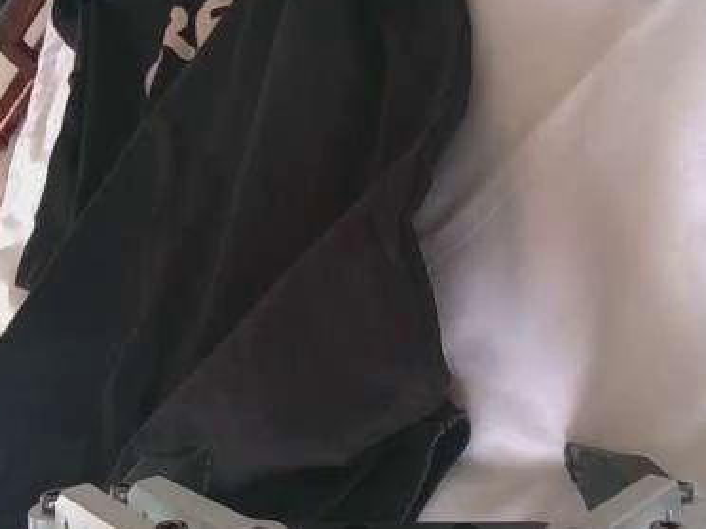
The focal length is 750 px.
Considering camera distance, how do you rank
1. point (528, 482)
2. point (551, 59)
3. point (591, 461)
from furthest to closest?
1. point (551, 59)
2. point (528, 482)
3. point (591, 461)

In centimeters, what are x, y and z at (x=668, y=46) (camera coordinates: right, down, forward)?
(9.4, -6.5, 22.1)

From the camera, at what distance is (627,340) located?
7.93 inches

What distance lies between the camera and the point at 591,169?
0.228m

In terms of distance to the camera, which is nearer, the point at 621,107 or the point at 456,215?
the point at 621,107

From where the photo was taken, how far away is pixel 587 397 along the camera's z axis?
20.4 cm

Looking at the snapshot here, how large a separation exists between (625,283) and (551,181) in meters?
0.047

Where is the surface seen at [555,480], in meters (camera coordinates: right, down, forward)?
(0.056, 0.060, 0.203)

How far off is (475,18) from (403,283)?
121 mm

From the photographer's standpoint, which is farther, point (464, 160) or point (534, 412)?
point (464, 160)

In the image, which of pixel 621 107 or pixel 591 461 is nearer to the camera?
pixel 591 461

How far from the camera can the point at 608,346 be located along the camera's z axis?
205 millimetres

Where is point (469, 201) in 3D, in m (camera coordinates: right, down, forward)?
(0.041, -0.022, 0.263)

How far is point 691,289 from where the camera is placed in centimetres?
19.3

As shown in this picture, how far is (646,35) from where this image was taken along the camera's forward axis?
0.751ft

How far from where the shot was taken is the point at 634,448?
0.624 ft

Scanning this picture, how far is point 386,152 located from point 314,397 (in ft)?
0.350

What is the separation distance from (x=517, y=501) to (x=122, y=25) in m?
0.523

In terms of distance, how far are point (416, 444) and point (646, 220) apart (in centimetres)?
9.4

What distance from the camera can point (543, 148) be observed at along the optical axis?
24.6cm

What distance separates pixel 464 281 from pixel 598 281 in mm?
51

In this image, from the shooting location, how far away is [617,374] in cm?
20.0

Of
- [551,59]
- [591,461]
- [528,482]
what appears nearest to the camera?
[591,461]
